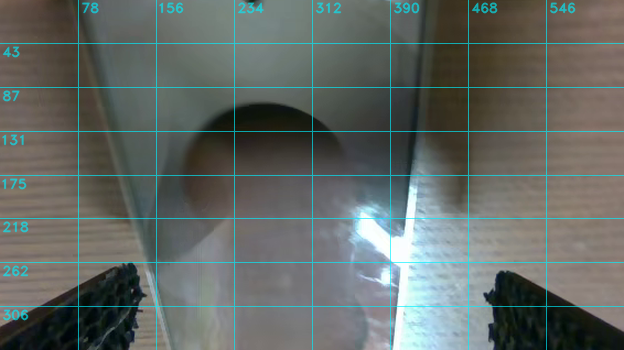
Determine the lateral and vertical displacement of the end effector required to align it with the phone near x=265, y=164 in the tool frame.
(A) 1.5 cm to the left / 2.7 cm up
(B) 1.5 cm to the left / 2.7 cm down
(A) 1.5 cm to the left / 2.7 cm up
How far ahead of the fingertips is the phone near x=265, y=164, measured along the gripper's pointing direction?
2.0 cm
